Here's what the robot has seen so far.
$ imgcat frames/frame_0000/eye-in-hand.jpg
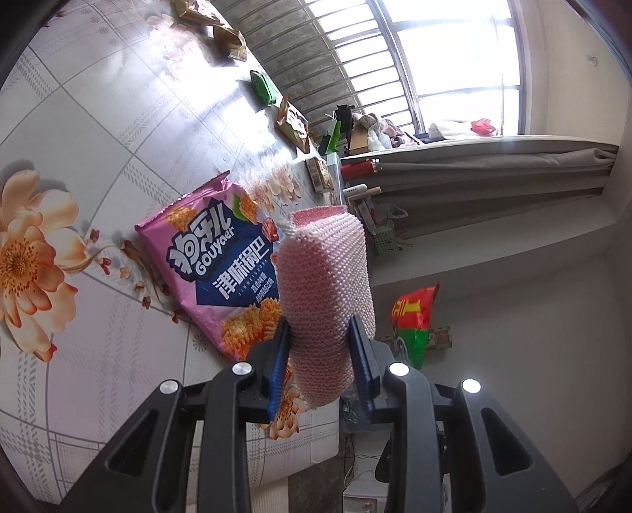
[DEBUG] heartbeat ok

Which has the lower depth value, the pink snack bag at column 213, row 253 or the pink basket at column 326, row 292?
The pink basket.
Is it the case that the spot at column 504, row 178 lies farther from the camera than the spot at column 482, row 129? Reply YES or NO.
NO.
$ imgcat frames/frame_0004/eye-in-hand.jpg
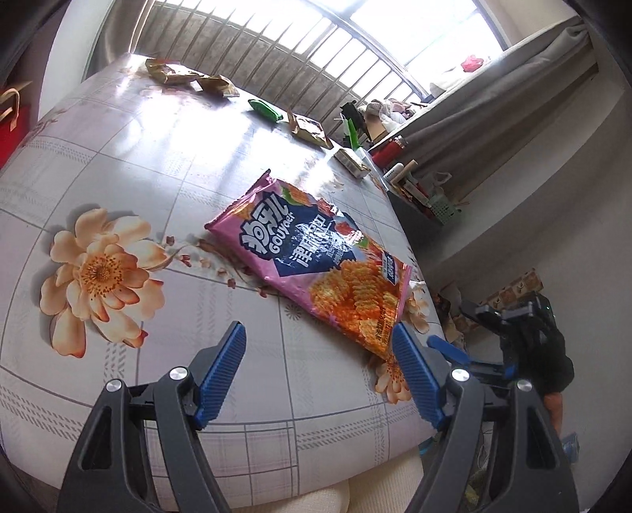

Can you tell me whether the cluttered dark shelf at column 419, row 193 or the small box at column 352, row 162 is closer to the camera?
The small box.
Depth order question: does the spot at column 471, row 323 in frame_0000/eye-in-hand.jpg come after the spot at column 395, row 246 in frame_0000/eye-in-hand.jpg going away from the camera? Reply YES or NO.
YES.
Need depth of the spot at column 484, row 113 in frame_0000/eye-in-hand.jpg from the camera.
Around 1.56m.
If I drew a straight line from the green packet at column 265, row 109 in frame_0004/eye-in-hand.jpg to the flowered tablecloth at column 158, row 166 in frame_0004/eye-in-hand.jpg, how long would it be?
Around 0.29m.
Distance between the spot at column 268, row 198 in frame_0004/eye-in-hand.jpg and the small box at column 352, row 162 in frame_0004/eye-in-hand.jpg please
Around 0.32m.
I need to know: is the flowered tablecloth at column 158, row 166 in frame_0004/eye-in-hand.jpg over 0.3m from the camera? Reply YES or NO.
NO.
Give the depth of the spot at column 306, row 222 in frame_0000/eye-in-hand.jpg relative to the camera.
Around 0.13m.
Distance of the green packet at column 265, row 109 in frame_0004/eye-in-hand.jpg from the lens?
Around 0.38m.
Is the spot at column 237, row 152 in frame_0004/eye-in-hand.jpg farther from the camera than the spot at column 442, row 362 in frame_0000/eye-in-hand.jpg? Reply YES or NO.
NO.
